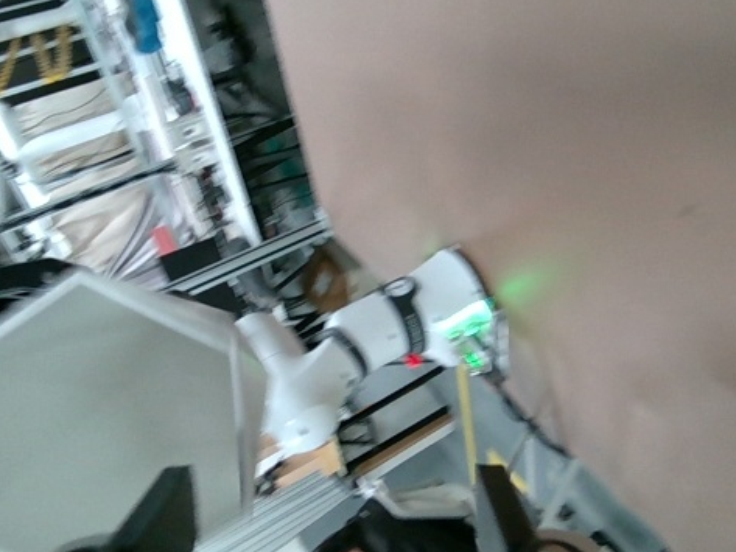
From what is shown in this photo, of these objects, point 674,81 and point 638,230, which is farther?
point 638,230

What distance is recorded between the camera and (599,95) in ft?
1.952

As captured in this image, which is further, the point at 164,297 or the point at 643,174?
the point at 643,174

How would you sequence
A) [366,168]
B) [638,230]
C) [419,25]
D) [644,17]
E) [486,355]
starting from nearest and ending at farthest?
[644,17] < [638,230] < [419,25] < [486,355] < [366,168]

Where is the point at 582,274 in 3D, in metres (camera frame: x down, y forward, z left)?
(-0.002, 0.743, -0.267)

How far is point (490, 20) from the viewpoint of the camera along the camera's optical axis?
69.9 cm

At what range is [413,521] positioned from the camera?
218.7 centimetres

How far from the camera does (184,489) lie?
14.6cm

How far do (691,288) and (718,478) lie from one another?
24.1 centimetres

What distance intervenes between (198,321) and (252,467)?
52 mm

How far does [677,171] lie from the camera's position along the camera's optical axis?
1.805 ft

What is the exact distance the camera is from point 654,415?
0.732 m

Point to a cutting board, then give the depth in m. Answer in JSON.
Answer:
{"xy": [77, 412], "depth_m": 0.189}

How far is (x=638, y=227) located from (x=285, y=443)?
0.532m

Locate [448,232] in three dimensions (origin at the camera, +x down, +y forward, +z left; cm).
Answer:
(-7.5, 103.0, -13.9)

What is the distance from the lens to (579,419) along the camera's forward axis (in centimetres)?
89.2

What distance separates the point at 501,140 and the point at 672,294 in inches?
11.46

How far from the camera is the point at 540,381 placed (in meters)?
0.954
